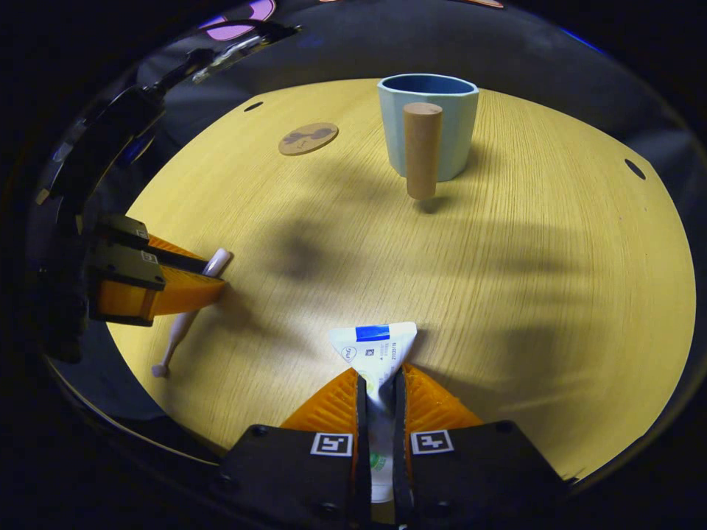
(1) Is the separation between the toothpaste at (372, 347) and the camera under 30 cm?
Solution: Yes.
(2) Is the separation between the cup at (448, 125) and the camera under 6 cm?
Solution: No.
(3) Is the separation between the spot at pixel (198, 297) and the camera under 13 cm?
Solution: No.
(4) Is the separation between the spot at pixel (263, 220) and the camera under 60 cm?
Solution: Yes.
